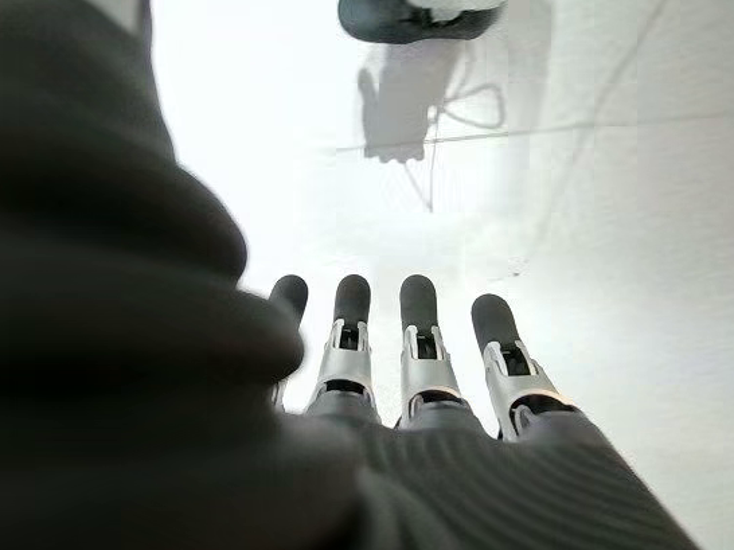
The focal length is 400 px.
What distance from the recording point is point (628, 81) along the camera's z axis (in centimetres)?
46.5

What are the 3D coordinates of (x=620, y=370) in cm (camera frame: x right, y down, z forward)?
(34.3, 13.0, 56.0)

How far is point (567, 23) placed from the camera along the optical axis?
1.503 feet

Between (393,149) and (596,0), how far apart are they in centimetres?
26.4

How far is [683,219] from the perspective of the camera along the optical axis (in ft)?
1.627

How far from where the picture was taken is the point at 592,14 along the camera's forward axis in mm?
452

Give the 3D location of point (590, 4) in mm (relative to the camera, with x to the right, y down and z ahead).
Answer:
(243, -294, 449)

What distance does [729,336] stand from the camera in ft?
1.725

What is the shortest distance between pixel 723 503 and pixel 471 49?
0.725 meters

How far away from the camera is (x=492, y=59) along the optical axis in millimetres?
480

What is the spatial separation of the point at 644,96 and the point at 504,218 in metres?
0.194

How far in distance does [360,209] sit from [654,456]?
1.794 ft

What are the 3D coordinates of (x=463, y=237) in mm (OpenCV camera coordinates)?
(128, -50, 542)

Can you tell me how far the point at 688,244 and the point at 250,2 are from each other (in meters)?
0.617

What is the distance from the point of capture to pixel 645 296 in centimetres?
52.8

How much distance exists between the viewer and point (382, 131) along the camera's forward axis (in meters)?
0.522

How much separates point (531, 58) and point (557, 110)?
0.219 ft

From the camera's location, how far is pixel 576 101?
479mm
